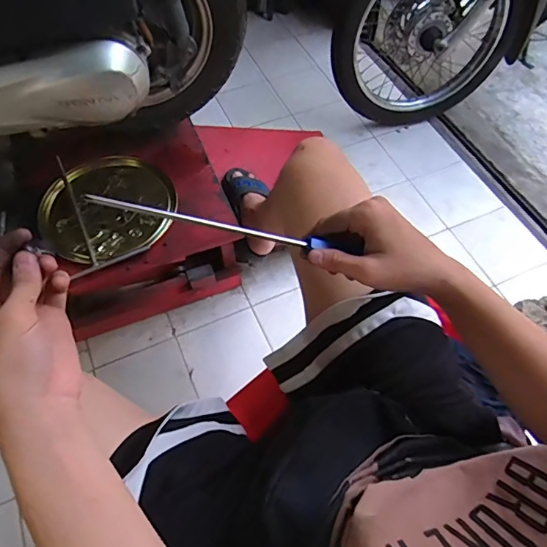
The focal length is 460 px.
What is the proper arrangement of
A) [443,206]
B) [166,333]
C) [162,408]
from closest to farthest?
[162,408]
[166,333]
[443,206]

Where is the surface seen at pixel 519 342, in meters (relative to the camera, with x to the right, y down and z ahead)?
(0.202, 0.056, 0.382)

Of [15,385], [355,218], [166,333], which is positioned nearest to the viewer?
[15,385]

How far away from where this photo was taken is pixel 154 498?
459mm

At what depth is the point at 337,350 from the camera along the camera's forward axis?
0.53 m

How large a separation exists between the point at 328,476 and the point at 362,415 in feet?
0.24

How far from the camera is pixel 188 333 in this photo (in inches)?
43.90

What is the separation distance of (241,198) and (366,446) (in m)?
0.72

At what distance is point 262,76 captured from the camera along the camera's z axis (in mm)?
1616

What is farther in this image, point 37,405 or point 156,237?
point 156,237

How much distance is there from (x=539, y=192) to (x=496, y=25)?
0.50 m

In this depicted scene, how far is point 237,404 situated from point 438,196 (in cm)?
93.6

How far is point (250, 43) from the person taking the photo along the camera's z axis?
1.70 metres

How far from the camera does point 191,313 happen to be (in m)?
1.15

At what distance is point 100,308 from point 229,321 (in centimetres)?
31.5

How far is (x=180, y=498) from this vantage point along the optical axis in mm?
463

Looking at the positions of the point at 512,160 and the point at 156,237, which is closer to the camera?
the point at 156,237

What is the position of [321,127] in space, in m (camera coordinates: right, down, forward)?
(0.154, -0.471, 1.464)

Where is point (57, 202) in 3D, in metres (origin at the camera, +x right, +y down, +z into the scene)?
(-0.426, -0.140, 0.895)

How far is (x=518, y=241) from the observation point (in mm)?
1244

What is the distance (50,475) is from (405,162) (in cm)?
131.0

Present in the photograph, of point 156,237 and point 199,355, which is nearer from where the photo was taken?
point 156,237

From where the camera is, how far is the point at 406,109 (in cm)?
140.3
